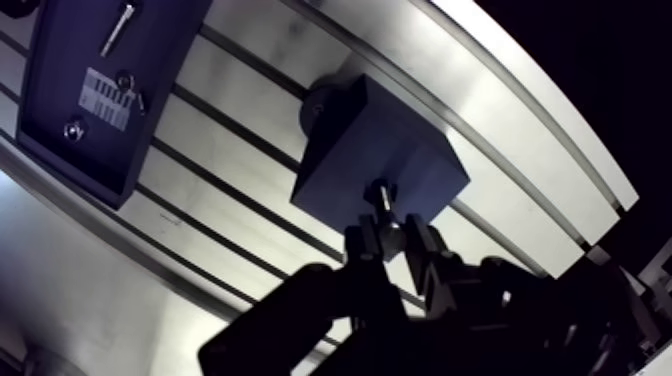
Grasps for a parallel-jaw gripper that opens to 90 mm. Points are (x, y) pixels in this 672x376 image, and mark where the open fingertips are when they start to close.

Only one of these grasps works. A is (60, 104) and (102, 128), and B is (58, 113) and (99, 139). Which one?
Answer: B

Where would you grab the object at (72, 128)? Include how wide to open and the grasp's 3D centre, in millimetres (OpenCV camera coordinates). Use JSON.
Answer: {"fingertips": [[59, 128], [98, 131]], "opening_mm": 46, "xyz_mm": [-204, -52, 273]}

